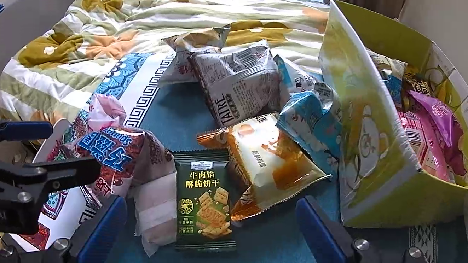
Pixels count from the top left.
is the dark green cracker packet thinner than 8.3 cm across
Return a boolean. True
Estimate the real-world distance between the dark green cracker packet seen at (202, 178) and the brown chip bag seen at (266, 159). Approximately 5.6 cm.
